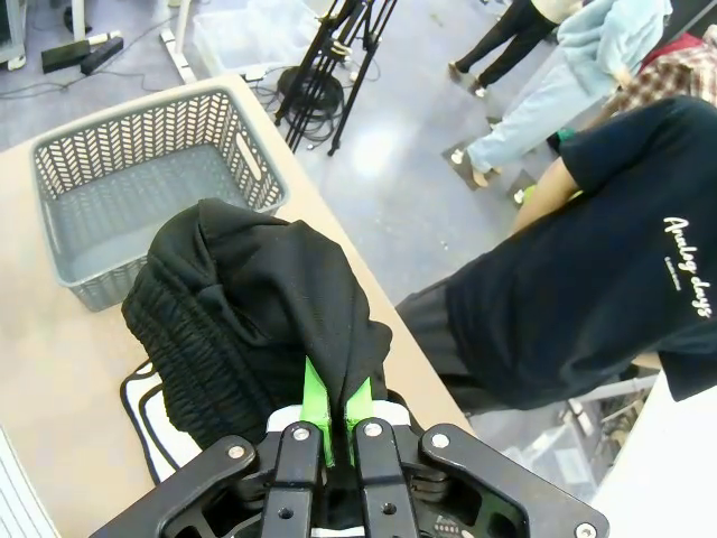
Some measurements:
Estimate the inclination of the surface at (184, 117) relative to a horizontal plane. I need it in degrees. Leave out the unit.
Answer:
88
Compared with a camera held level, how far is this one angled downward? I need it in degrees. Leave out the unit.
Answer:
57
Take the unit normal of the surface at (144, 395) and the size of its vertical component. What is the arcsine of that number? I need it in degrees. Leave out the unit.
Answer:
51
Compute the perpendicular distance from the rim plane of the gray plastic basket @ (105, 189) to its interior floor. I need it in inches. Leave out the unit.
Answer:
4.5
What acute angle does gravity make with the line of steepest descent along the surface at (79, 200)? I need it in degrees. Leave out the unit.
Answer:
89
